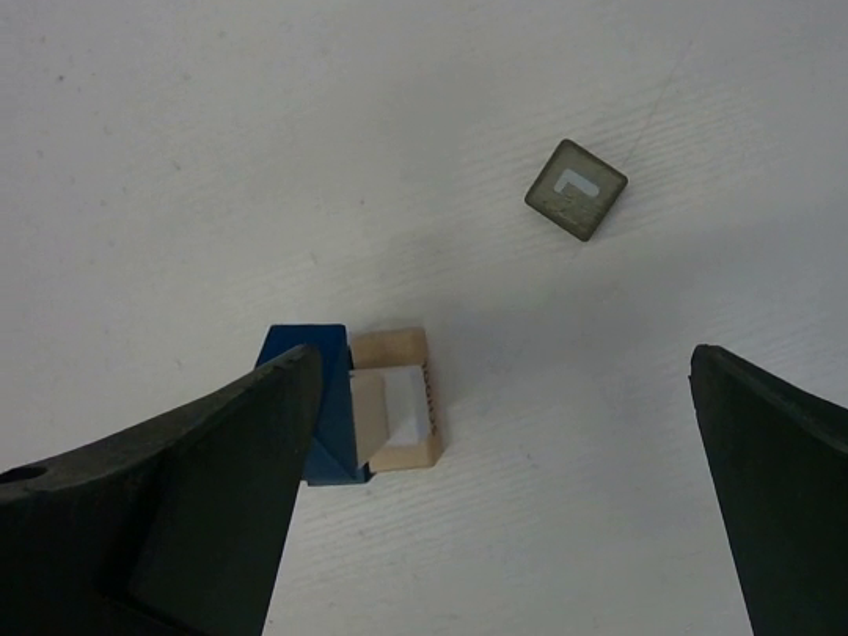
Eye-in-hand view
> What's the sideways correction so the jaws line up with the small blue block? A rough figure will do.
left by 6 cm
> Looking at this photo, what's the depth of the small blue block? A rough figure will do.
20 cm
